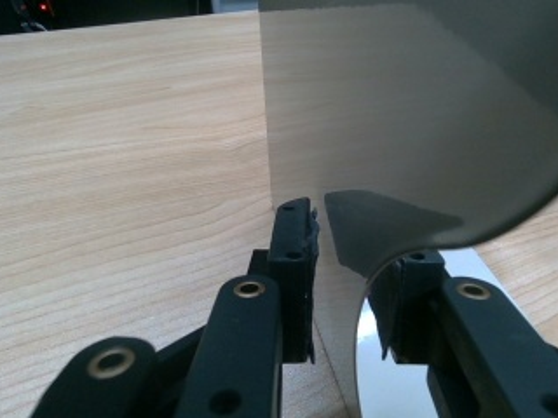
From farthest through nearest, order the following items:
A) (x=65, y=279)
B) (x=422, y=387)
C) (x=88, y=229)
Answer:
(x=88, y=229) > (x=65, y=279) > (x=422, y=387)

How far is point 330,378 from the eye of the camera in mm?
128

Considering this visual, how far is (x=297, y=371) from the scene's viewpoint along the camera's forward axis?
13.5cm

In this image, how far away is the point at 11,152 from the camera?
0.811 feet

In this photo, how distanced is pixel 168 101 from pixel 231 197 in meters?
0.124

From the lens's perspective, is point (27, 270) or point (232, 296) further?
point (27, 270)

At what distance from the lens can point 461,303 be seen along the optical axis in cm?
6.9

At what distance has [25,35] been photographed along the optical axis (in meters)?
0.398

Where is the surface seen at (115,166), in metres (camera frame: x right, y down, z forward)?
(-0.098, -0.026, 0.235)

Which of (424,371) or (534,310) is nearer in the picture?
(424,371)

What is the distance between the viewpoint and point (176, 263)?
0.179m

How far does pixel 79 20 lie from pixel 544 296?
1.807 metres

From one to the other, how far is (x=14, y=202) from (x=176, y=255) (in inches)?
4.04

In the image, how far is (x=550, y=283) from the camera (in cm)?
16.4

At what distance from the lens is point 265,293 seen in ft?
0.236

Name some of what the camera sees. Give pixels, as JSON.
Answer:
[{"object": "panel", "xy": [419, 112]}]

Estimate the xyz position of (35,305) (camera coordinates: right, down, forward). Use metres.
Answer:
(-0.103, 0.041, 0.165)

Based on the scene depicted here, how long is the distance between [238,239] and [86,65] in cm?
25.7
